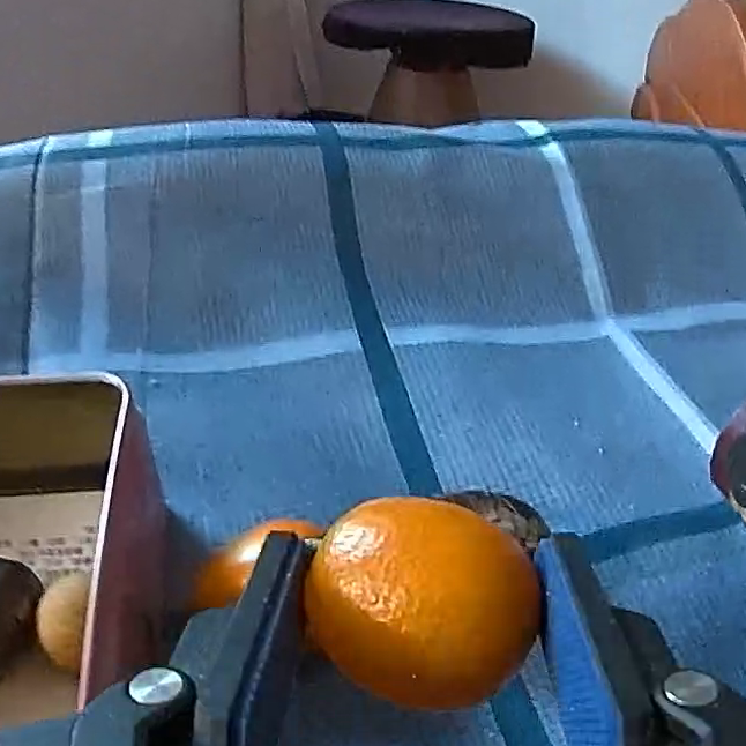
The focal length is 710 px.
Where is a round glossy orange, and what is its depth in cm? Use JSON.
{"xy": [424, 602], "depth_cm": 10.2}
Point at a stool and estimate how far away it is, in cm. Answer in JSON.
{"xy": [438, 44], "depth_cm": 180.7}
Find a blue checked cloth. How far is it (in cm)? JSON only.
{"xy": [328, 315], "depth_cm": 27.3}
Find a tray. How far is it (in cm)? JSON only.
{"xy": [46, 435], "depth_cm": 19.1}
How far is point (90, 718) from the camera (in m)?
0.07
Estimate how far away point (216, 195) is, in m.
0.28
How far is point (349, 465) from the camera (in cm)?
22.6
